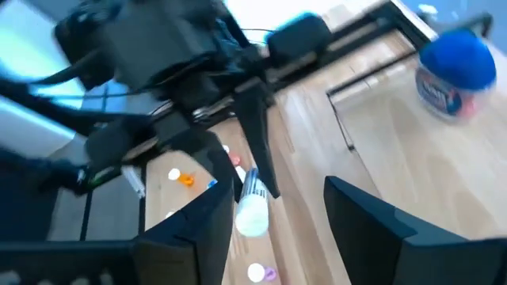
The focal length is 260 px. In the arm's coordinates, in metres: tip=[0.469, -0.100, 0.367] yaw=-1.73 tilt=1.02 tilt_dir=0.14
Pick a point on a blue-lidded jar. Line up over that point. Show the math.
Blue-lidded jar: at (456, 70)
Where the gripper would land: (357, 261)
Error right in the picture ~ 0.128 m
Error up in the picture ~ 0.136 m
Picture right, in the arm's axes = (cos(yaw), sin(yaw)) = (cos(-1.73), sin(-1.73)) = (-0.159, -0.987)
Picture up, in the arm's axes = (-sin(yaw), cos(yaw)) = (0.987, -0.159)
Move = error right * picture right + error up * picture up = 0.128 * (-0.159, -0.987) + 0.136 * (0.987, -0.159) = (0.114, -0.148) m
Target = tip + move = (0.469, -0.100) + (0.114, -0.148) = (0.583, -0.248) m
Length of the move = sqrt(0.114**2 + (-0.148)**2) = 0.187 m
Already lined up (within 0.02 m)? 0.187 >= 0.02, so no
